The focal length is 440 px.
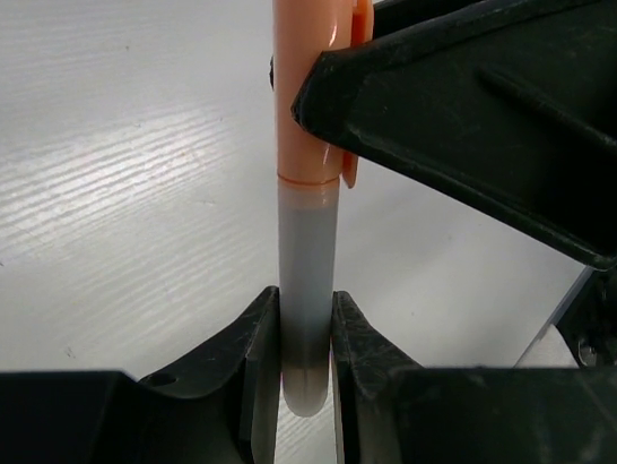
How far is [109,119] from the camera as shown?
236 mm

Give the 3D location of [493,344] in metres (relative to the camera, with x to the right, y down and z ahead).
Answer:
(0.148, 0.090, 0.345)

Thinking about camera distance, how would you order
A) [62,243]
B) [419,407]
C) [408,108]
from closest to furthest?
[419,407] → [408,108] → [62,243]

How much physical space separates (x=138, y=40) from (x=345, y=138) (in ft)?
0.722

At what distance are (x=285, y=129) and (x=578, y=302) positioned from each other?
1.414ft

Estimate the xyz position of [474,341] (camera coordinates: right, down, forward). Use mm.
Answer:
(128, 84, 334)

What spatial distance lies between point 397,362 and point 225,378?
0.032 meters

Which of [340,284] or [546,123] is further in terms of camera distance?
[340,284]

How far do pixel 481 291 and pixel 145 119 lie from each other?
27.9cm

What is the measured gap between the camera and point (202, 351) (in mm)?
87

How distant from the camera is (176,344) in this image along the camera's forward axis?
0.725 ft

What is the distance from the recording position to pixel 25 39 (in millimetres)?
226

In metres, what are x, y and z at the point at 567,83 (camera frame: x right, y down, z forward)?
(0.051, -0.029, 0.086)

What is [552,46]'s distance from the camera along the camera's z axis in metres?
0.083

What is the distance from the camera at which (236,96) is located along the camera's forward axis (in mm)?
283

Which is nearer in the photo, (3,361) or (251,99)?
(3,361)

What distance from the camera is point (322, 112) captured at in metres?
0.085

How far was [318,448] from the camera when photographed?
0.055 metres

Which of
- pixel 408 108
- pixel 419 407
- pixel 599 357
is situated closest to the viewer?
pixel 419 407

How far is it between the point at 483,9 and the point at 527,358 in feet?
1.158

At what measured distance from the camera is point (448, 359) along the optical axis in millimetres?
314

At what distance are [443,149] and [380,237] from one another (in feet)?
0.743
